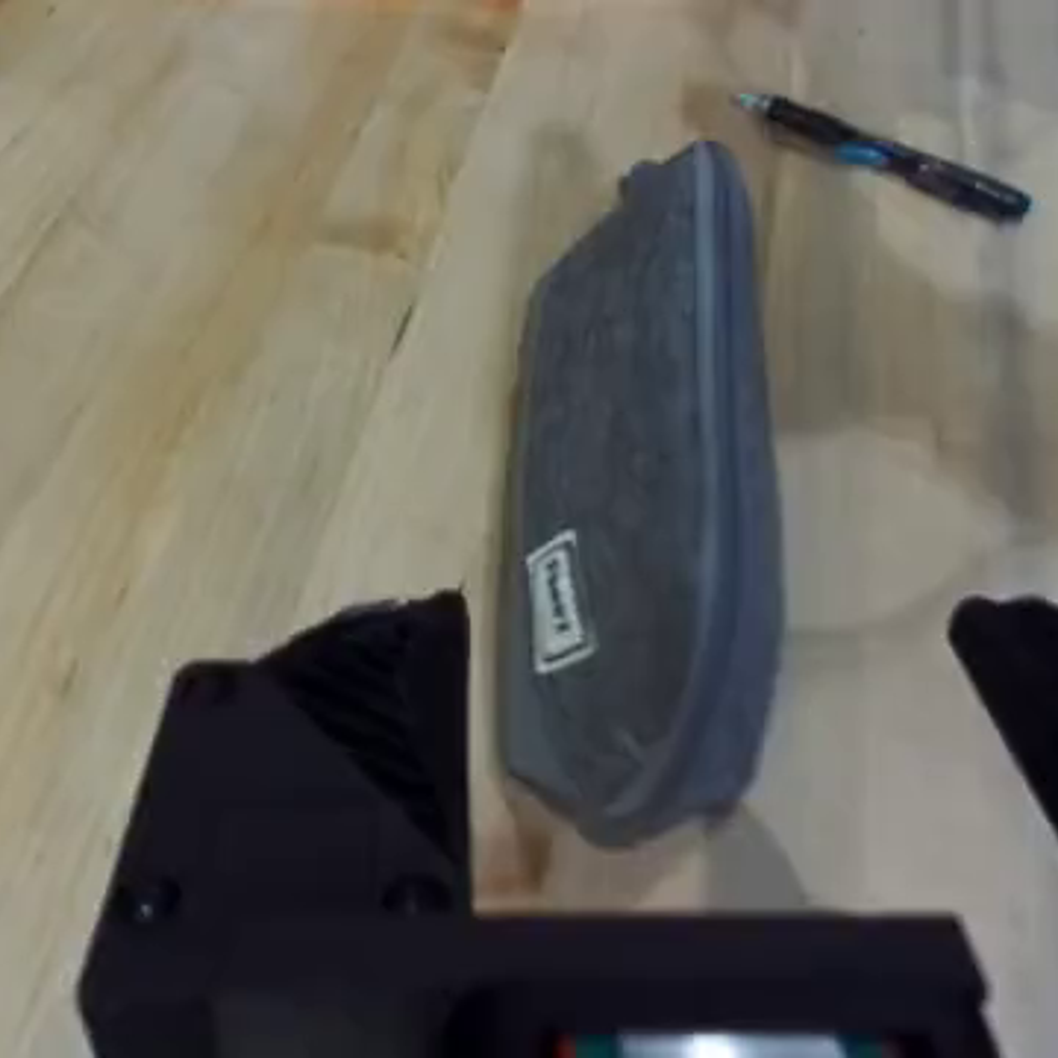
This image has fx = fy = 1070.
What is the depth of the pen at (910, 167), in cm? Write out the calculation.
Actual size ≈ 14.2 cm
Edges: (735, 99), (1026, 212)
Size in the image = sqrt((1026 - 735)^2 + (212 - 99)^2) = 312 px
Depth = focal length * actual size / size in the image = 1070 * 14.2 / 312 = 48.7 cm
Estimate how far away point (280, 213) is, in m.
0.423
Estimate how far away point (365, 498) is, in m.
0.358
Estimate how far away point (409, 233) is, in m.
0.428
